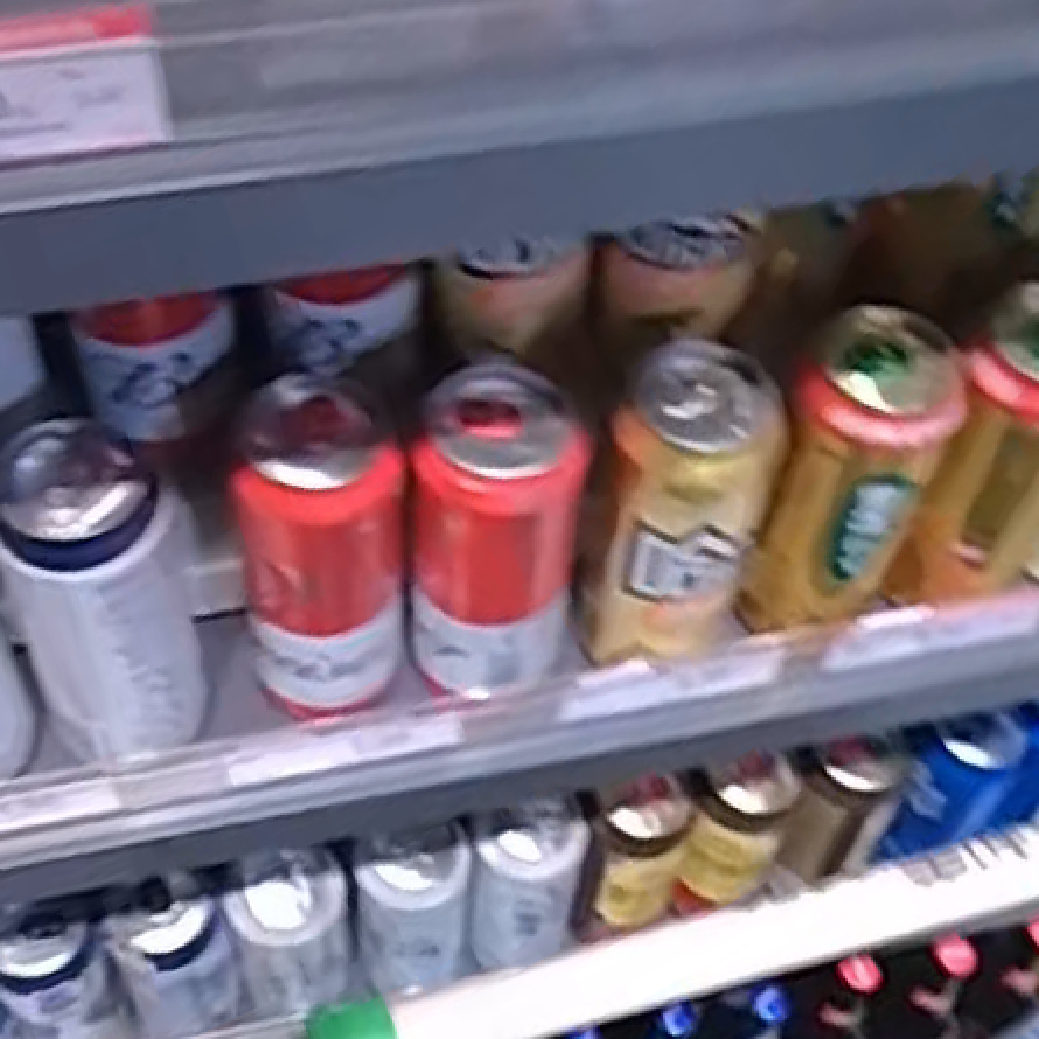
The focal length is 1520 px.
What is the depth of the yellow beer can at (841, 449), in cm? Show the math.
Edges: (900, 309), (823, 624)
Physical span ≈ 13.7 cm
Apparent span = √((900 − 823)² + (624 − 309)²) = 324 px
Depth = focal length × physical span ÷ apparent span = 1520 × 13.7 ÷ 324 = 64.3 cm
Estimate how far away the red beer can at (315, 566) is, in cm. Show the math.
Edges: (317, 375), (315, 716)
Physical span ≈ 13.8 cm
Apparent span = √((317 − 315)² + (716 − 375)²) = 341 px
Depth = focal length × physical span ÷ apparent span = 1520 × 13.8 ÷ 341 = 61.5 cm
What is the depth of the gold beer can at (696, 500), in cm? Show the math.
Edges: (717, 341), (651, 656)
Physical span ≈ 13.4 cm
Apparent span = √((717 − 651)² + (656 − 341)²) = 322 px
Depth = focal length × physical span ÷ apparent span = 1520 × 13.4 ÷ 322 = 63.3 cm
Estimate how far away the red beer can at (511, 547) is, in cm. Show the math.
Edges: (509, 359), (461, 696)
Physical span ≈ 13.8 cm
Apparent span = √((509 − 461)² + (696 − 359)²) = 340 px
Depth = focal length × physical span ÷ apparent span = 1520 × 13.8 ÷ 340 = 61.7 cm
